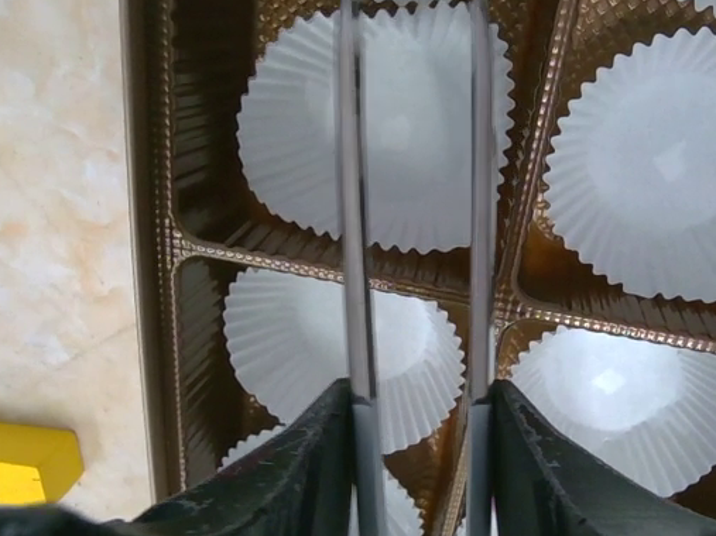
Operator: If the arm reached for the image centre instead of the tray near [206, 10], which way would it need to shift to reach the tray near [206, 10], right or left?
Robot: Left.
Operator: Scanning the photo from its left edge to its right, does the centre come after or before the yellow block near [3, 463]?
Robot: After.
